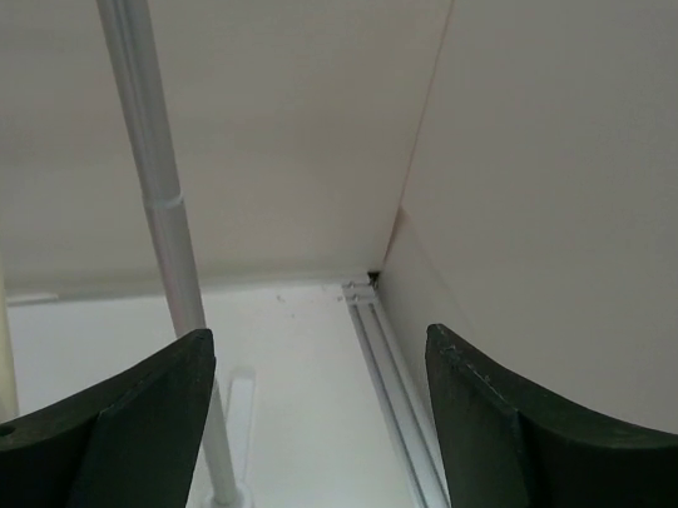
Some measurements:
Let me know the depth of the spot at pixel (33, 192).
0.658 m

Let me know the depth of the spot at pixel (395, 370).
0.753 m

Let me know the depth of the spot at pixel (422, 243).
0.747 m

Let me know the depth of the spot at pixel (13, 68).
0.553 m

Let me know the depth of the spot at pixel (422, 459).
0.643 m

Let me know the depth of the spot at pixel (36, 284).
0.761 m

